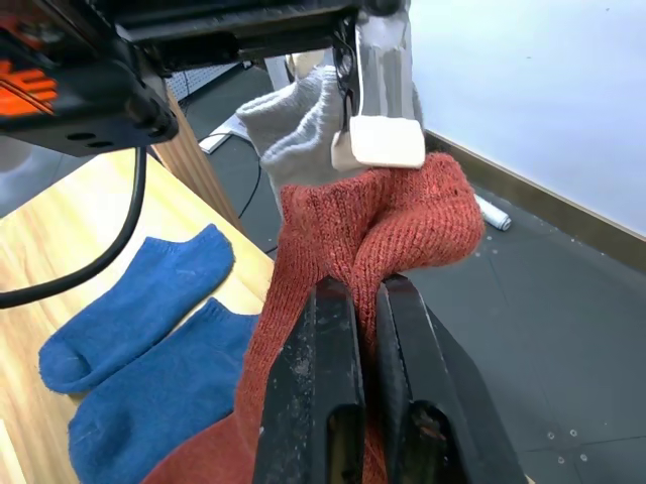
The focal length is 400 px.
The depth of pixel x=177, y=343 is 0.315 m.
Pixel x=130, y=329 sits 0.329 m from the camera.
Relative to the camera, pixel x=195, y=417 is deeper than pixel x=370, y=315 by 0.192 m.
Ranking pixel x=176, y=245 and pixel x=38, y=429 by depth, the farther comes out as pixel x=176, y=245.
The range from the camera to pixel x=41, y=330 is 0.349 m.
